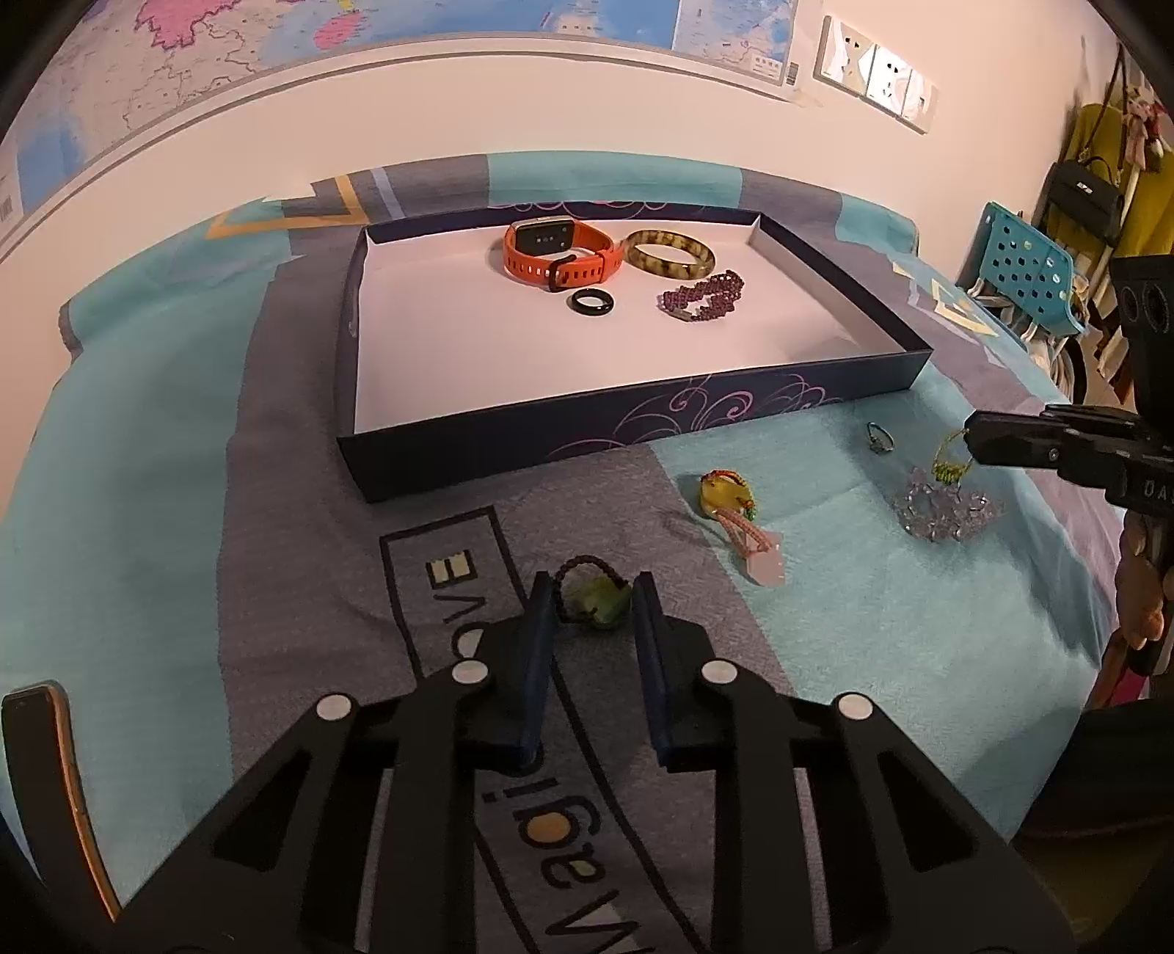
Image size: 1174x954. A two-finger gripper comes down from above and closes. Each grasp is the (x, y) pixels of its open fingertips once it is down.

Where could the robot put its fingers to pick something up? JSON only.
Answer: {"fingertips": [[675, 500], [768, 496]]}

